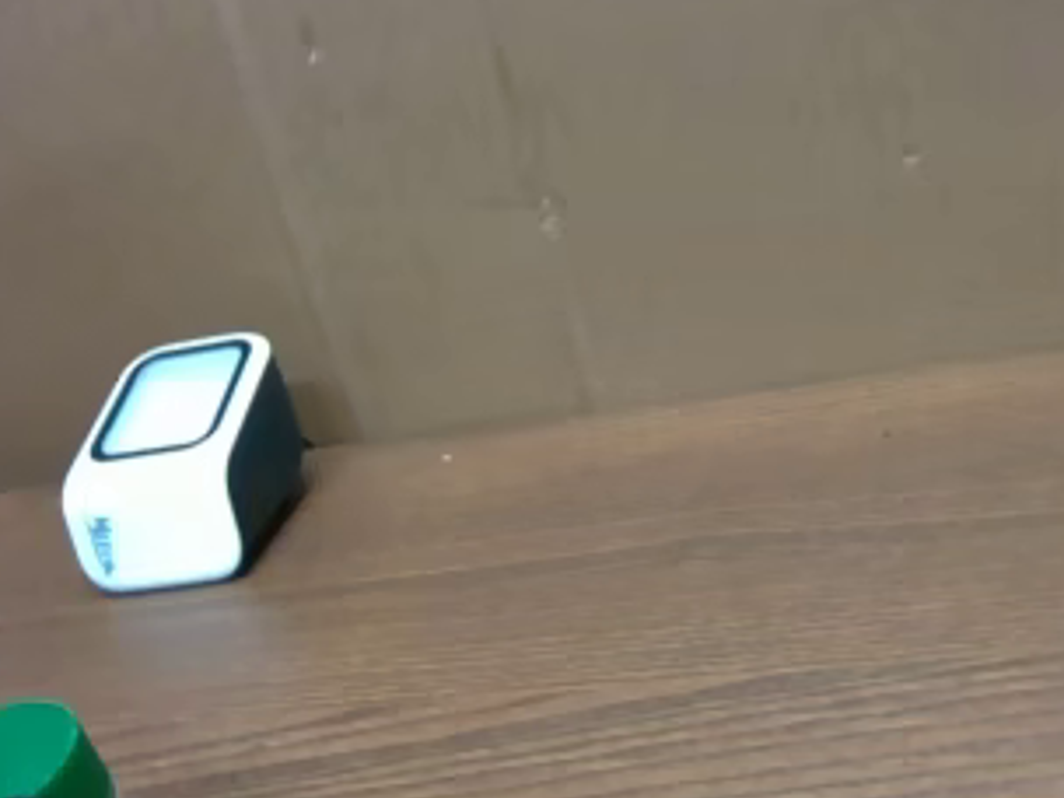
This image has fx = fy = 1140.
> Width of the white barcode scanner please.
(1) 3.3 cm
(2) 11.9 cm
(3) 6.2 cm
2
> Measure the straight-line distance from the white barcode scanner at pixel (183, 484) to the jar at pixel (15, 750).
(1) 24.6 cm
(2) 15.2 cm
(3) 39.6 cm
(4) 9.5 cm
1
